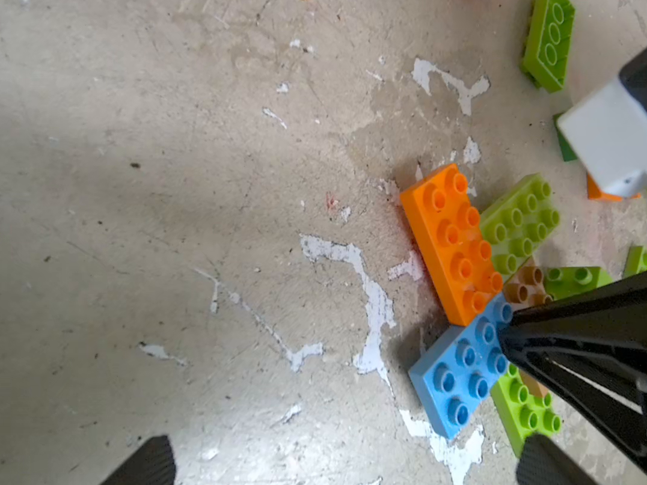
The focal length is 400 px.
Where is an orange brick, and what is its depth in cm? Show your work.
Location: (443, 216)
Opposite edges: (428, 176), (479, 313)
Size in pixels = sqrt((479 - 428)^2 + (313 - 176)^2) = 146 px
Physical size ≈ 6.4 cm
Depth = focal length * physical size / size in pixels = 400 * 6.4 / 146 = 17.5 cm
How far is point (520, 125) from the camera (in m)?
0.253
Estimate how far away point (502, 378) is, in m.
0.205
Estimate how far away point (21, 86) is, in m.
0.114
